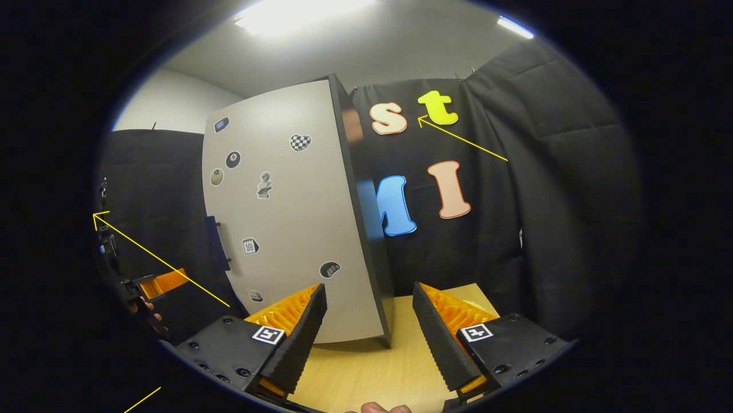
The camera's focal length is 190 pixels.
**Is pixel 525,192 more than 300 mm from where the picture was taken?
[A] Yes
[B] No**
A

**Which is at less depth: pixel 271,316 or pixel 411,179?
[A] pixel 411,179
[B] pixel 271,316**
B

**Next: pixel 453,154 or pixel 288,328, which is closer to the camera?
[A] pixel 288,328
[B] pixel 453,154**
A

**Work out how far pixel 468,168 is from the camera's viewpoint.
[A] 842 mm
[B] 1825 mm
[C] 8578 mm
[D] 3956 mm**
A

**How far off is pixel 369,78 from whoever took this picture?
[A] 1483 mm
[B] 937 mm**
B

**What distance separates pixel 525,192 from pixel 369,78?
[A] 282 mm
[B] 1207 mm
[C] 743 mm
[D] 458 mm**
B

